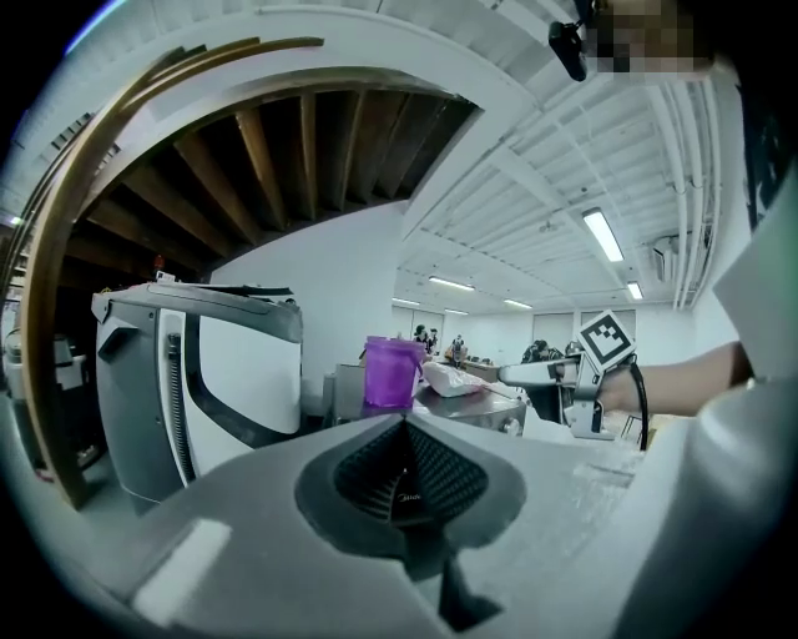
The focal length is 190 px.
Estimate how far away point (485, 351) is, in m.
5.350
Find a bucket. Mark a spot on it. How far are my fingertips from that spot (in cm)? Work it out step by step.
Where the fingertips would meet: pixel (413, 408), depth ≈ 11.0 cm
Bucket: pixel (389, 371), depth ≈ 44.0 cm
Forward = object depth − fingertip depth = 44.0 − 11.0 = 33.0 cm
Right of the fingertips ≈ -3.4 cm
Down from the fingertips ≈ 6.5 cm
Total distance = √(forward² + right² + down²) = √(33.0² + (-3.4)² + 6.5²) = 33.8 cm
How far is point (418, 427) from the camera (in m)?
0.091
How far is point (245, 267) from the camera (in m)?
1.333
